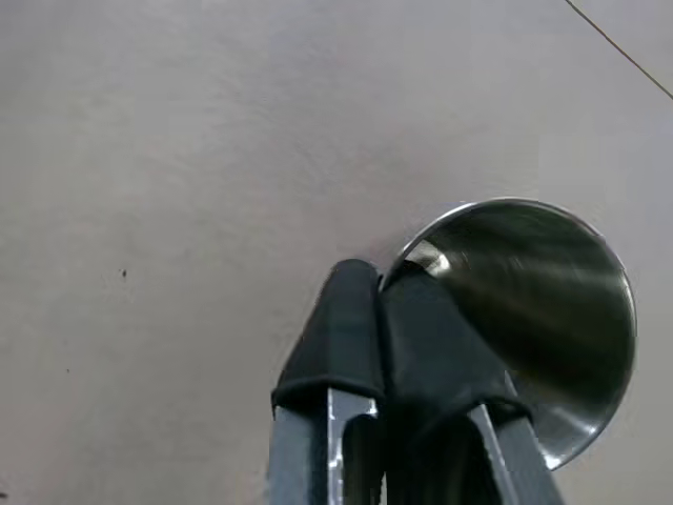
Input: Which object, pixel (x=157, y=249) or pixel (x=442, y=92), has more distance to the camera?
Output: Pixel (x=442, y=92).
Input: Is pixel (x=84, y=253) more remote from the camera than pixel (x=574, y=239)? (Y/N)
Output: Y.
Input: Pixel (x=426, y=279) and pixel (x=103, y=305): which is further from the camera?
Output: Pixel (x=103, y=305).
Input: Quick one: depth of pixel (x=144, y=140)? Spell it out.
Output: Fifteen centimetres.
